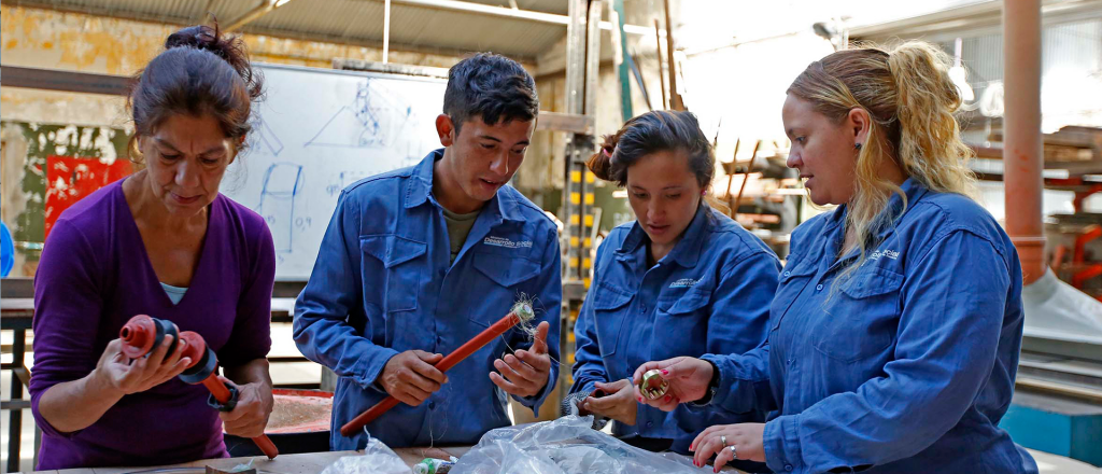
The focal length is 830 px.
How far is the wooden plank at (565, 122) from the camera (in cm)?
553.5
